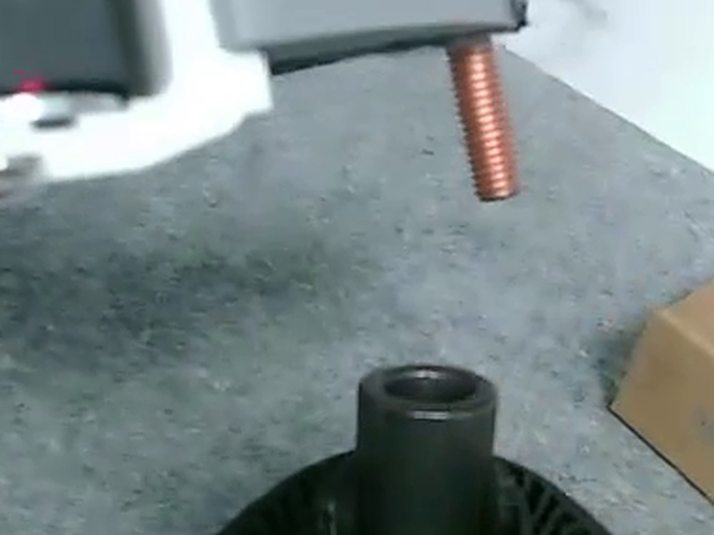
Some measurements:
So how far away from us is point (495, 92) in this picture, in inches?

5.8

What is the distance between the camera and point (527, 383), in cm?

32.3

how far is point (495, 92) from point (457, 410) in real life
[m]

0.066

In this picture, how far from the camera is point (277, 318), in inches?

13.2

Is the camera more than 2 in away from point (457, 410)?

yes

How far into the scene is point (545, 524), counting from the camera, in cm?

10.7

